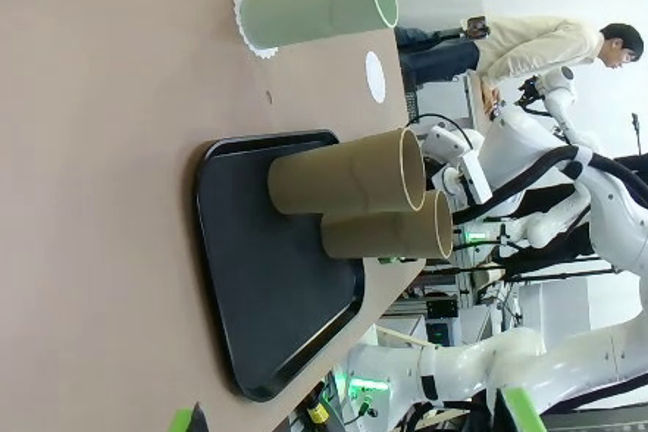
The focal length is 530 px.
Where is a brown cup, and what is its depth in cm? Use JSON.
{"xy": [369, 174], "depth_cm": 52.0}
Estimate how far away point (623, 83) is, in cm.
308.1
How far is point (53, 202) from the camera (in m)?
0.319
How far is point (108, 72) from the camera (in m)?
0.370
